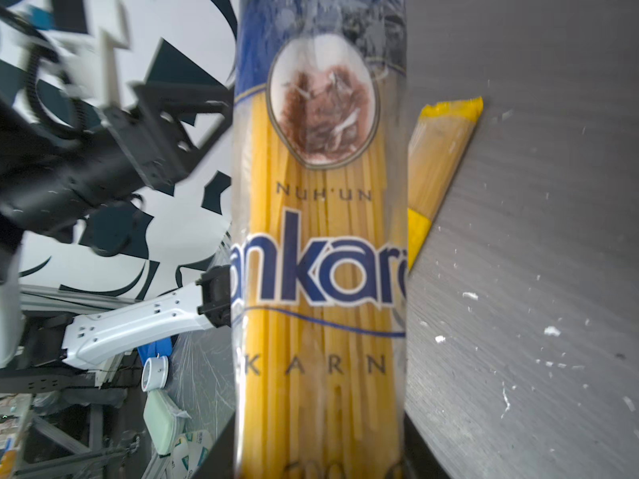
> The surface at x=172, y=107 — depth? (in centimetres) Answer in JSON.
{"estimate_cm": 20.6}
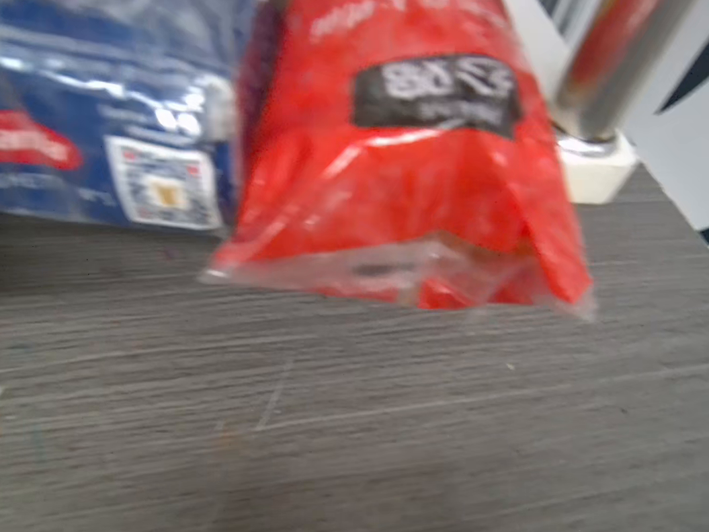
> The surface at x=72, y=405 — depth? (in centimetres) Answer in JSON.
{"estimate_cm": 14.4}
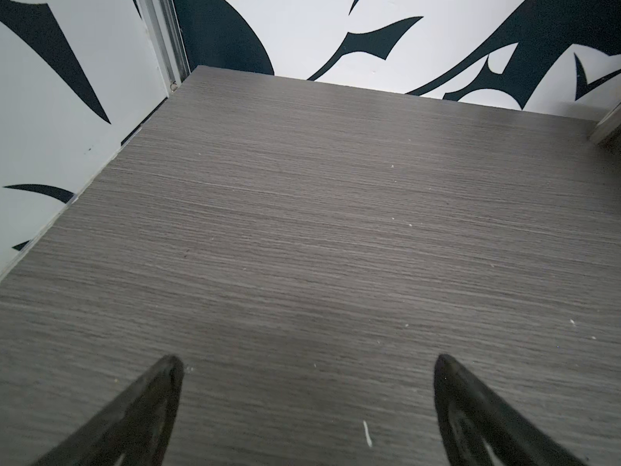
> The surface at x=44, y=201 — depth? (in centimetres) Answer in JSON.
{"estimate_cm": 25.7}
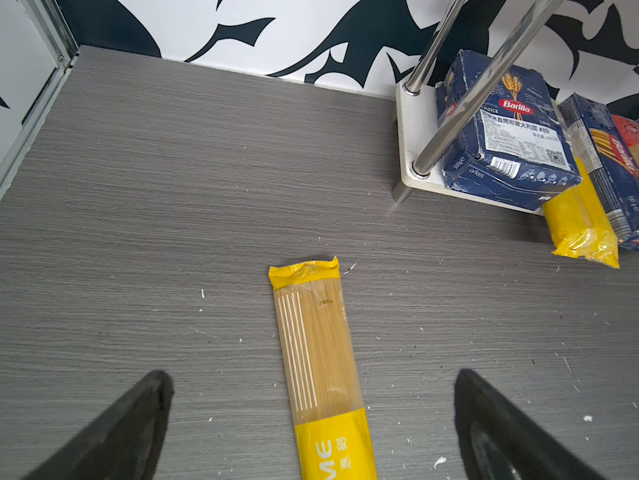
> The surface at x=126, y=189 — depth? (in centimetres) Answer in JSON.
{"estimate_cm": 37.2}
